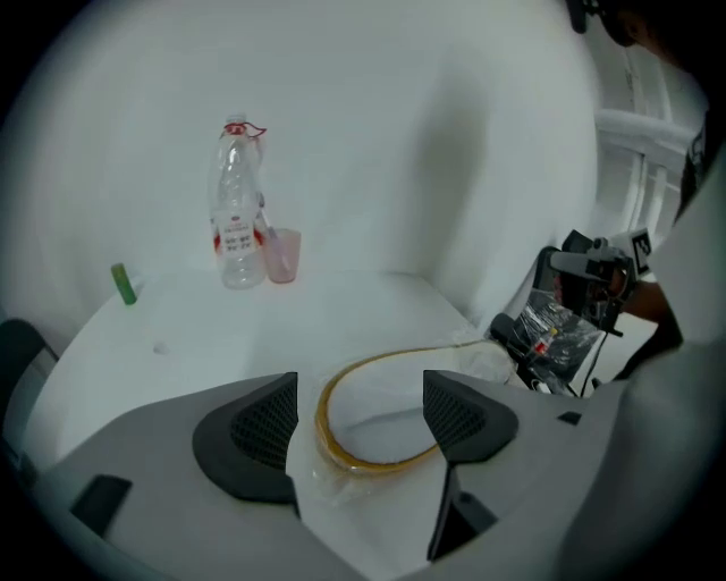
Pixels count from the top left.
(1) What's the as-the-crow-flies distance from the point at (380,424) to point (445,358) (cm)? Answer in JSON.
Solution: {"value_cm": 12.8}
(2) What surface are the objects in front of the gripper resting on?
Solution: They are resting on a smooth white table.
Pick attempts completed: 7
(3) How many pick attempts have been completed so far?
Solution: 7 pick attempts have been completed.
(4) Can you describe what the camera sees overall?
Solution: A gripper with dark tips reaches over a white table against a pale wall. On the table are a clear plastic bottle, a pinkish cup, a small green cylinder and a flat white item with a yellowish-brown rim in clear plastic. Part of a person and some dark equipment can be seen on the right.
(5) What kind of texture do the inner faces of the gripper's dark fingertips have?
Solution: They have a fine mesh-like or grid texture.
(6) Check if point (422,161) is closer to camera than point (445,358). Answer in JSON.
Solution: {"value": false}
(7) Distance from camera: which is greater, the point at (380,424) or point (337,269)? Answer in JSON.
Solution: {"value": "point (337,269)"}
